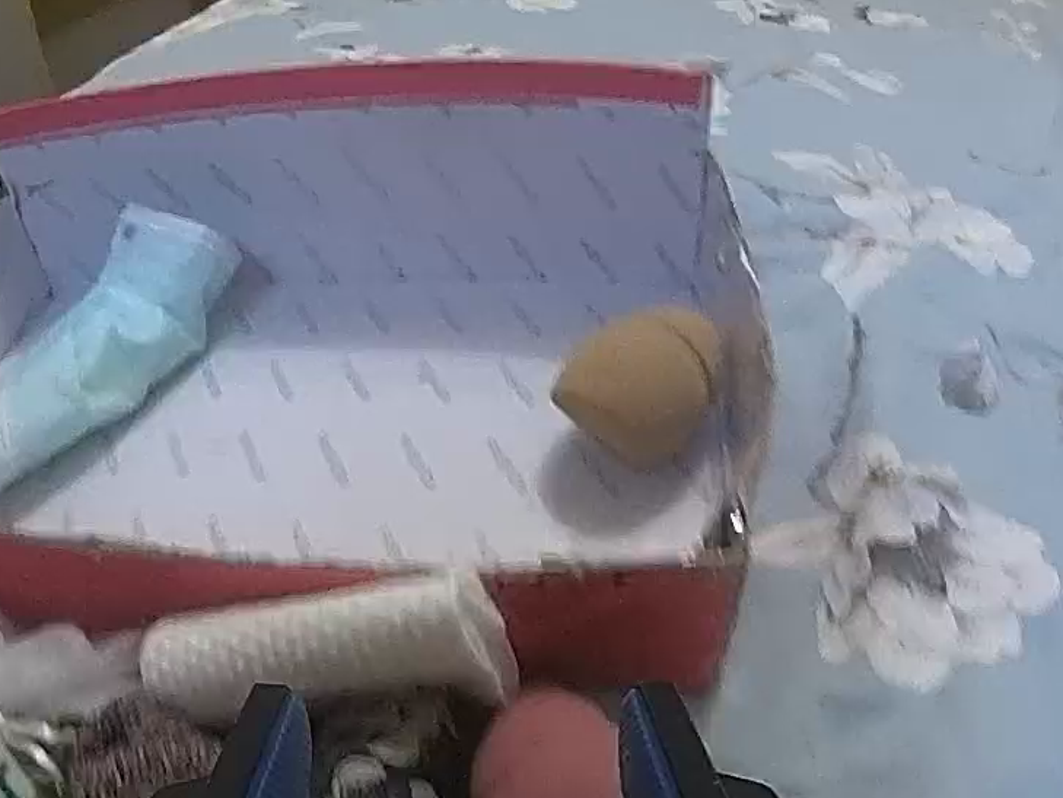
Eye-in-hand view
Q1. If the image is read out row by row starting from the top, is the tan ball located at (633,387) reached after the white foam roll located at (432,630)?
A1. No

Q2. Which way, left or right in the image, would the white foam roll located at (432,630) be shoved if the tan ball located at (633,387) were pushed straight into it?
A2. Left

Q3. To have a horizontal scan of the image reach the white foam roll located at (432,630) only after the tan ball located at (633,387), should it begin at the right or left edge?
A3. Right

